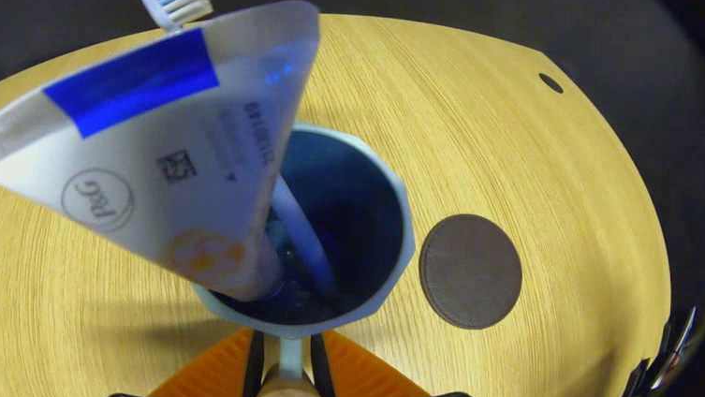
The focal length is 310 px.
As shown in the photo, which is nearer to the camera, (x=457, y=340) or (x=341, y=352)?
(x=341, y=352)

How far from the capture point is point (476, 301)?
246 mm

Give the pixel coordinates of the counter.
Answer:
(8, 283)

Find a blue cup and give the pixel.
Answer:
(378, 236)

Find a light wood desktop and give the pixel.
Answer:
[55,283]

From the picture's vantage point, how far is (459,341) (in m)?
0.230

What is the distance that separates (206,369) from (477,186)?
0.314 metres

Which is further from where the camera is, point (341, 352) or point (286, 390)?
point (341, 352)

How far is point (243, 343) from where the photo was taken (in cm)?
11.0

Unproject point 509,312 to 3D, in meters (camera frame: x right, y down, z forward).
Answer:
(0.164, 0.121, 0.248)

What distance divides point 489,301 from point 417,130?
0.220m

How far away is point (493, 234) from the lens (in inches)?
11.18

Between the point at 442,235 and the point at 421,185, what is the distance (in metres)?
0.062

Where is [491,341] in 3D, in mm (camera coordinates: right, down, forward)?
(142, 148, 235)

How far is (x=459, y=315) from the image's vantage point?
0.238 metres

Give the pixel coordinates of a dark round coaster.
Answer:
[470, 271]

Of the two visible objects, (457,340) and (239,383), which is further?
(457,340)

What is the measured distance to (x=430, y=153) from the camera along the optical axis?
32.5 centimetres

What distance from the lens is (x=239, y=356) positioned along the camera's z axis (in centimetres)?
9.9

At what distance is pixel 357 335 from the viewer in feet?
0.693

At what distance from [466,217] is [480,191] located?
49 mm
